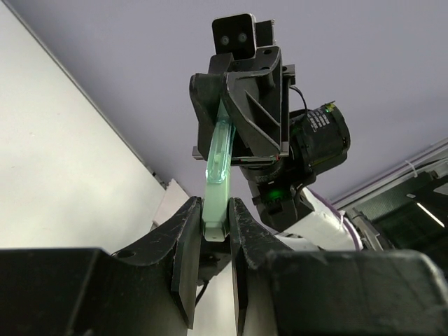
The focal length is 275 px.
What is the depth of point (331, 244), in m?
0.434
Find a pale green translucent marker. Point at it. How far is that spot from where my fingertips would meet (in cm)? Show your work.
Where the fingertips would meet: pixel (215, 202), depth ≈ 14.9 cm
Pale green translucent marker: pixel (218, 164), depth ≈ 14.8 cm
Ahead = object depth - fingertip depth = 14.8 - 14.9 = -0.1 cm
Right of the fingertips ≈ 0.2 cm
Down from the fingertips ≈ -2.0 cm
Straight-line distance = √(ahead² + right² + down²) = √((-0.1)² + 0.2² + (-2.0)²) = 2.0 cm
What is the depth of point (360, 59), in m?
0.578
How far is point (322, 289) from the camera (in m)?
0.031
